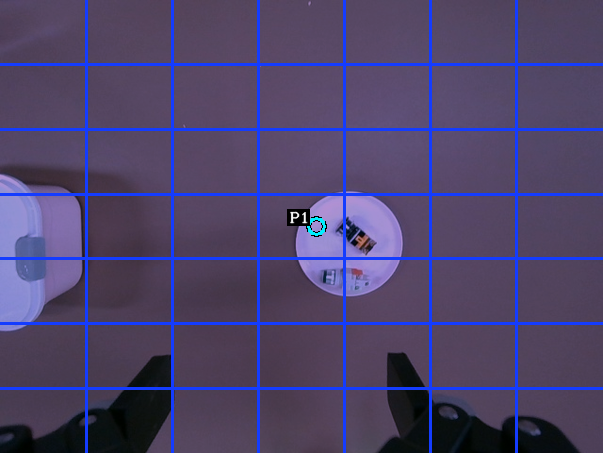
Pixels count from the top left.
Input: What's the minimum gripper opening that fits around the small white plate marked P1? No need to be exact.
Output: The physical width of the small white plate marked P1 comes out to 19cm.
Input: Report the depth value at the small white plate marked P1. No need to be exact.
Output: The z-distance from the camera to the small white plate marked P1 is 65cm.
